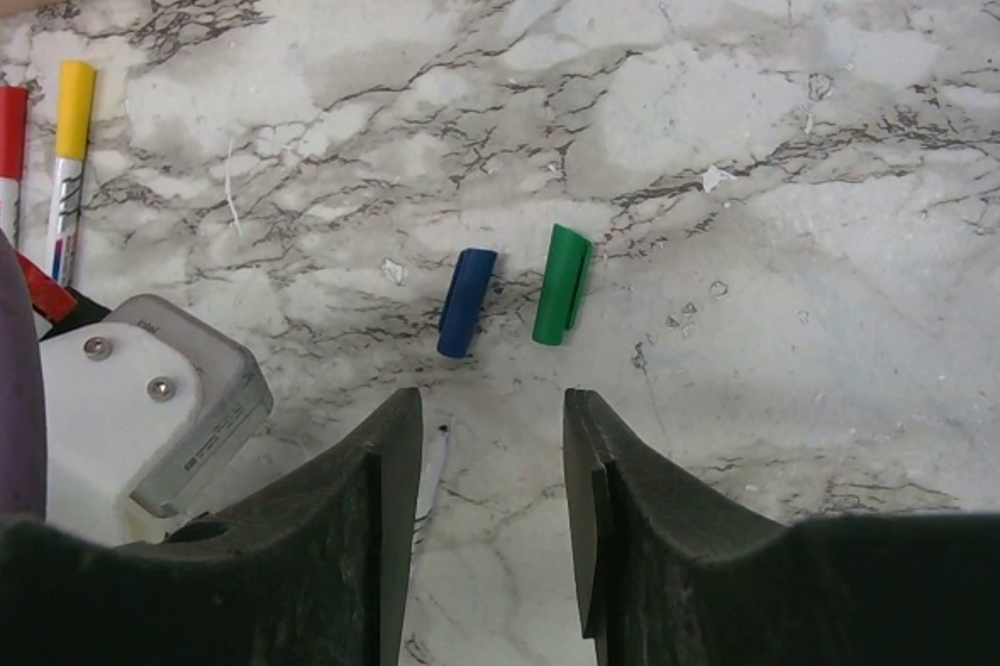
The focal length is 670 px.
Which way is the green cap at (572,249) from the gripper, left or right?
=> right
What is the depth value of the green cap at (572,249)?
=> 22.9 cm
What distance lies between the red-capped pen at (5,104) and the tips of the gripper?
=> 29.3 cm
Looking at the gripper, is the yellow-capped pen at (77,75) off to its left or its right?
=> left
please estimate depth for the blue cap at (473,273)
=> 23.9 cm
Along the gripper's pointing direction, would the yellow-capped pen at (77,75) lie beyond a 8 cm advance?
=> yes
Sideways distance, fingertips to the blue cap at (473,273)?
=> left by 1.0 cm
